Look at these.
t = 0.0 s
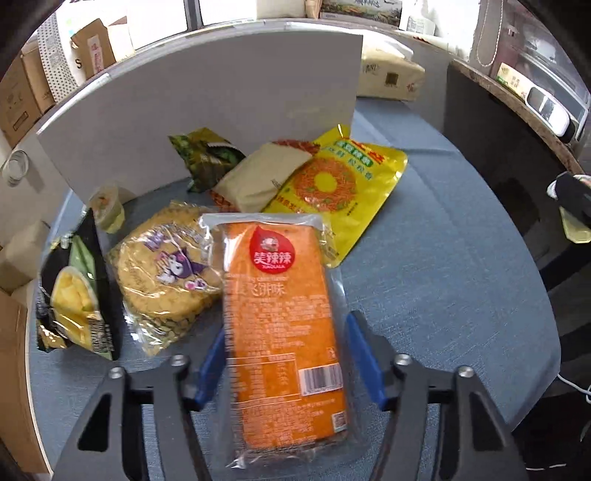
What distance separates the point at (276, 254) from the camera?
12.1 cm
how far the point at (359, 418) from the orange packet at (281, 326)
7.1 cm
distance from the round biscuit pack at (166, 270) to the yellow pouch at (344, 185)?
13.6 cm
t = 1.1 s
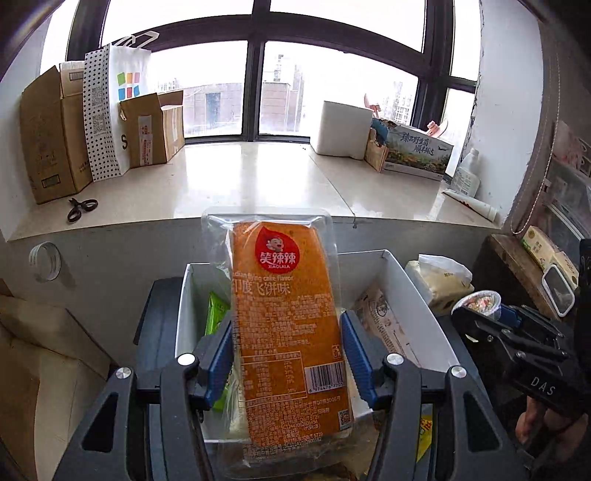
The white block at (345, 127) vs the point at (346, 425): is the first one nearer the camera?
no
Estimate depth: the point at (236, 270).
11.2 cm
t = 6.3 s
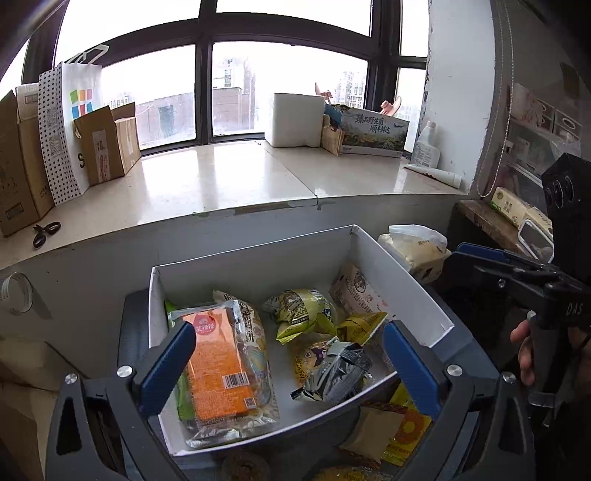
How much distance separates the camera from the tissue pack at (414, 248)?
35.9 cm
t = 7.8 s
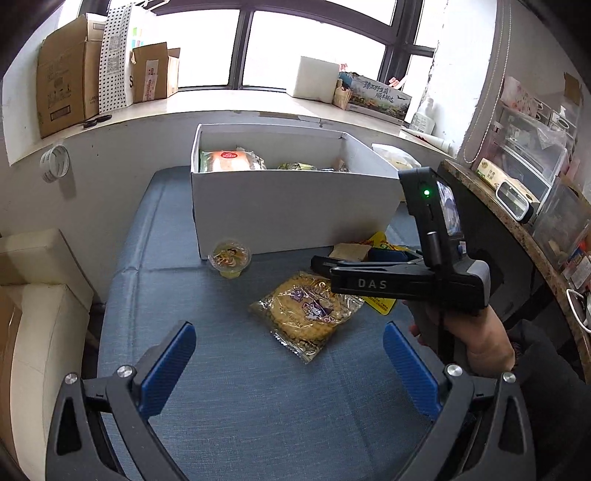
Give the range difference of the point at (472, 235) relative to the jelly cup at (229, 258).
78.9 cm
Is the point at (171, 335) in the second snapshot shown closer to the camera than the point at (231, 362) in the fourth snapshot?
no
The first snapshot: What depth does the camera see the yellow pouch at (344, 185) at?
16.2 cm
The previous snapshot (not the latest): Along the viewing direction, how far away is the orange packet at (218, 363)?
19.2 cm
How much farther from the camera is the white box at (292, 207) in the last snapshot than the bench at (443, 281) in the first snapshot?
12.0 cm
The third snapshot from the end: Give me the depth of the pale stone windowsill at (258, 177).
47.1 cm
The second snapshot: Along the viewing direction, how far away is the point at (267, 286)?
11.4 cm
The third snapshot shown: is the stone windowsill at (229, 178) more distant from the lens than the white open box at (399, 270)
yes
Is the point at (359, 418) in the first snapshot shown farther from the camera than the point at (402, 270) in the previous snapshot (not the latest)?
no
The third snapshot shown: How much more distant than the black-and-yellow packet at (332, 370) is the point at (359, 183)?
26.7 cm
